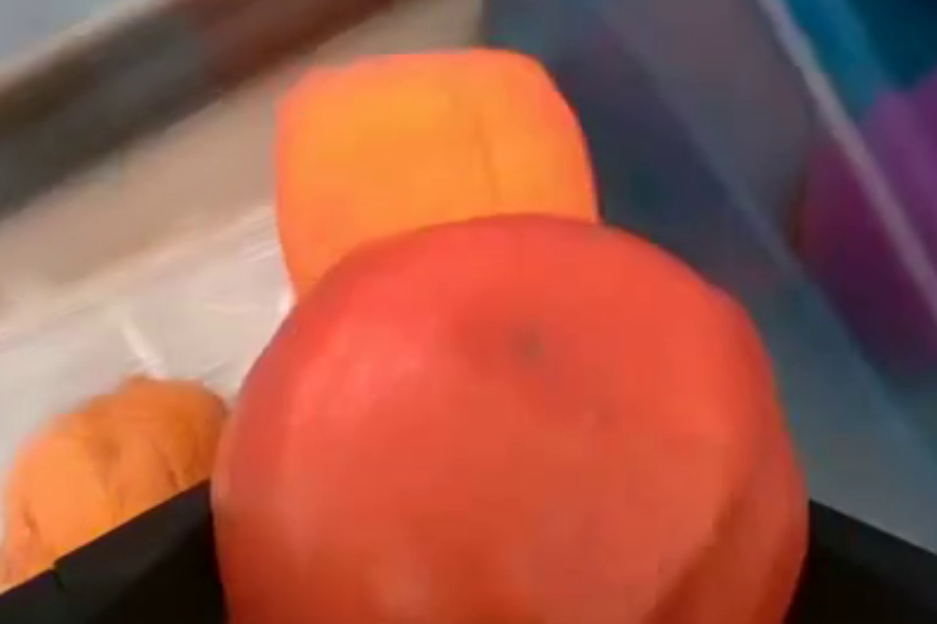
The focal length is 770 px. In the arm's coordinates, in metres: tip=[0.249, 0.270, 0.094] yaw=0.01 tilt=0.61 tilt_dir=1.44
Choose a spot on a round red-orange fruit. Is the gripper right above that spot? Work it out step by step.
Round red-orange fruit: at (509, 485)
Where the gripper would land: (470, 507)
Gap right in the picture: about -0.004 m
Gap up in the picture: about -0.001 m
Picture right, in the arm's axes = (cos(yaw), sin(yaw)) = (cos(0.01), sin(0.01)) = (1.000, 0.010)
Picture up, in the arm's axes = (-sin(yaw), cos(yaw)) = (-0.010, 1.000)
Move = gap right * picture right + gap up * picture up = -0.004 * (1.000, 0.010) + (-0.001) * (-0.010, 1.000) = (-0.004, -0.001) m
New position = tip + move = (0.249, 0.270) + (-0.004, -0.001) = (0.245, 0.269) m
Distance to move = sqrt((-0.004)^2 + (-0.001)^2) = 0.004 m
Lined up (within 0.02 m)? 0.004 < 0.02, so yes
